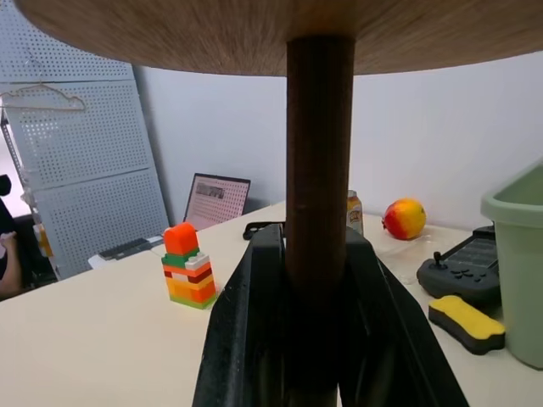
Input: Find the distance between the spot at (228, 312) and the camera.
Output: It's about 2.4 in away.
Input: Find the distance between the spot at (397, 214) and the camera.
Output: It's about 22.1 in away.
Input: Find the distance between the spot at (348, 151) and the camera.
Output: It's about 2.6 in away.
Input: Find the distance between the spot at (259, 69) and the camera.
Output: It's about 3.5 in away.
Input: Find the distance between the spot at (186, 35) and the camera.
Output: It's about 2.5 in away.
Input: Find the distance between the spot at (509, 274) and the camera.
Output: It's about 10.9 in away.
